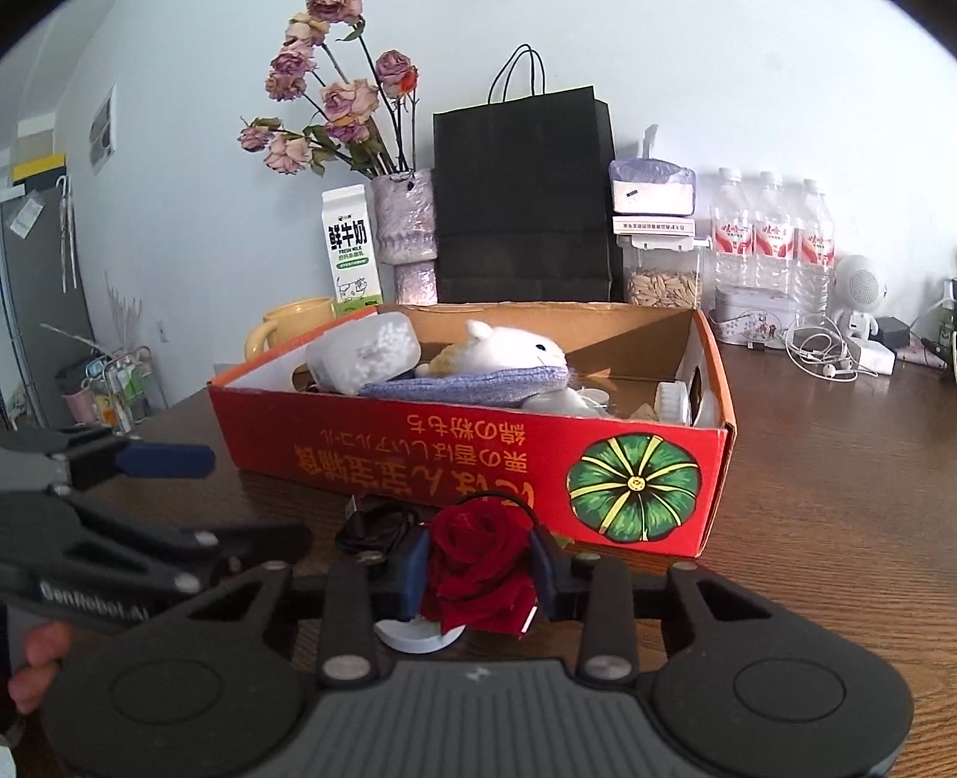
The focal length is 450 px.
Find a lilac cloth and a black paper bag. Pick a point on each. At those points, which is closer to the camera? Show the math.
Lilac cloth: at (506, 387), depth ≈ 20.7 cm
Black paper bag: at (520, 176), depth ≈ 52.4 cm
Comparison: 20.7 < 52.4
Closer: lilac cloth
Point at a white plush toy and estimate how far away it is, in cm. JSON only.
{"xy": [490, 349], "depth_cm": 24.8}
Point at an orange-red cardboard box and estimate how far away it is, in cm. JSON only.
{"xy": [619, 482], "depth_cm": 18.5}
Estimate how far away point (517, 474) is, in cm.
20.4
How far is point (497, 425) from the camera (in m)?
0.195
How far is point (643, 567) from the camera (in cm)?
19.1
